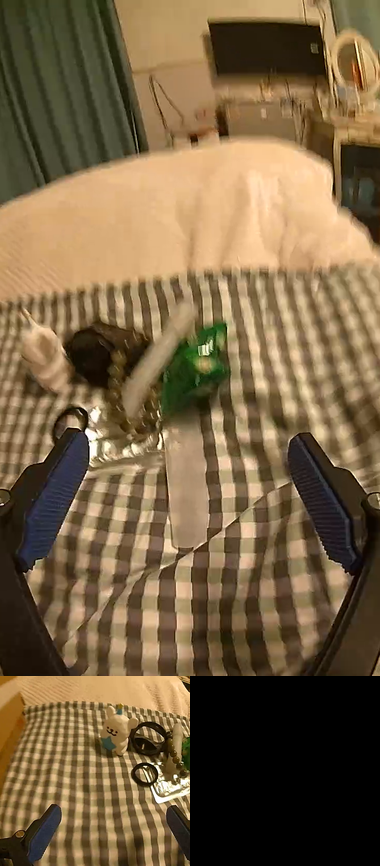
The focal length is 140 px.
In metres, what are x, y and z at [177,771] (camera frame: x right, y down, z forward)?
(0.131, 0.001, 0.187)

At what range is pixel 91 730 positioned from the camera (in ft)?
0.800

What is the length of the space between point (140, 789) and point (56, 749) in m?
0.145

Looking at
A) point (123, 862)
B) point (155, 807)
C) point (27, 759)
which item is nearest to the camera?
point (123, 862)

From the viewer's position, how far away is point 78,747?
220 millimetres

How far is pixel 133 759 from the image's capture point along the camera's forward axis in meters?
0.214

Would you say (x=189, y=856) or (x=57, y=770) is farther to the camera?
(x=57, y=770)

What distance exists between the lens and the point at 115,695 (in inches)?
12.09

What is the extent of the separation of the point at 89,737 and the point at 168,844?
0.207 meters

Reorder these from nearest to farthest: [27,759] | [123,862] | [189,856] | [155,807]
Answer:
[189,856] → [123,862] → [155,807] → [27,759]

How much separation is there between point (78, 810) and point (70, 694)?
0.906 feet

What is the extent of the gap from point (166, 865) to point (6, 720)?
293mm

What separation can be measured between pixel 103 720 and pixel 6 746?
188 mm

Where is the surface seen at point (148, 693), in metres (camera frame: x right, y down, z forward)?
(0.153, -0.233, 0.333)

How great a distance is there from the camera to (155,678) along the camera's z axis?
1.221 feet

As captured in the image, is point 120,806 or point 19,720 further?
point 19,720

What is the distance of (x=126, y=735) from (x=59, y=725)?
0.134m

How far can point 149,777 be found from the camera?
0.193 m

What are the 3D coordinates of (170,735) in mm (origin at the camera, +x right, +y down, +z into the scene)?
(129, -61, 201)

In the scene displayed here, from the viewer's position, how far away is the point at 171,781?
0.624 feet

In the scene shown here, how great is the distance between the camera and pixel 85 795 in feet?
0.573

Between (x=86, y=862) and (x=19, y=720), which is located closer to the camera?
(x=86, y=862)

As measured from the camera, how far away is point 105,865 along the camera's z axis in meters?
0.118
